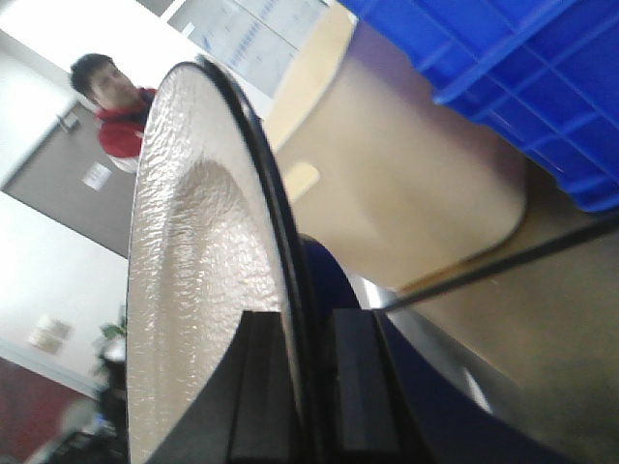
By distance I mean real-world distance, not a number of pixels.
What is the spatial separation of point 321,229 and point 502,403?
0.23 meters

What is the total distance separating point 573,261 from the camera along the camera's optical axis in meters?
0.36

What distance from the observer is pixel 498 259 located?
430 mm

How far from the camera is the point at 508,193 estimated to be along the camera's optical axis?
421mm

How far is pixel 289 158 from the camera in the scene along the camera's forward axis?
1.387 ft

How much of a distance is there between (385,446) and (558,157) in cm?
31.5

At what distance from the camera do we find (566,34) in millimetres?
263

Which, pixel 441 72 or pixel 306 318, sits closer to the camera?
pixel 306 318

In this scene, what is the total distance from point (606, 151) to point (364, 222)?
0.704 ft

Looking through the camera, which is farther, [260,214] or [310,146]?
[310,146]

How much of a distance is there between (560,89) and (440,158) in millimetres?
132

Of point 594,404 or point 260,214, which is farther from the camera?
point 594,404

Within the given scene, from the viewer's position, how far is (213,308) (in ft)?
0.71

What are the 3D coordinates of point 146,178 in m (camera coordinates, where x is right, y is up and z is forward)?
(-0.081, 0.019, 0.238)

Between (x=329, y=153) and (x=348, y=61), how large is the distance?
0.258 ft

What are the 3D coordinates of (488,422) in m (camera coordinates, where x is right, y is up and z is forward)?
(0.027, -0.032, 0.072)

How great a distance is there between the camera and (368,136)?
401mm

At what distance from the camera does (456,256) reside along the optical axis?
1.522 feet

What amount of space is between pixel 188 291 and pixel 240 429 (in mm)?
170

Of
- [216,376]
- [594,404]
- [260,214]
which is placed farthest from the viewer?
[594,404]

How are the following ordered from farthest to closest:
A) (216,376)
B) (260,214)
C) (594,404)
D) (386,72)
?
(386,72) > (594,404) > (260,214) > (216,376)

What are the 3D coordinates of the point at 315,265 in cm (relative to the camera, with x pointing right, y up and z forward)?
(0.2, -1.5, 13.8)

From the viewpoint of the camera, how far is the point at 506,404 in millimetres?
337
